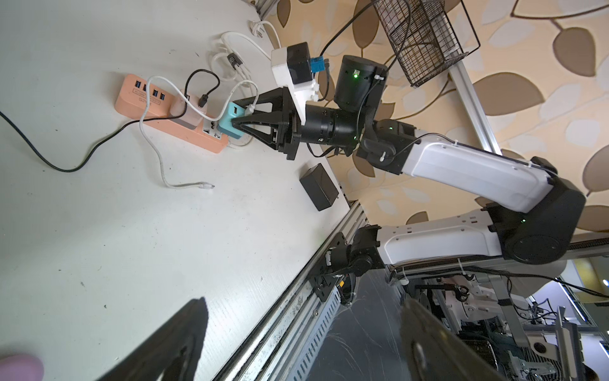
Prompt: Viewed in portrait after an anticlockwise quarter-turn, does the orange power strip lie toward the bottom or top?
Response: Bottom.

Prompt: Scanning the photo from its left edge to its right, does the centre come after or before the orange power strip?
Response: After.

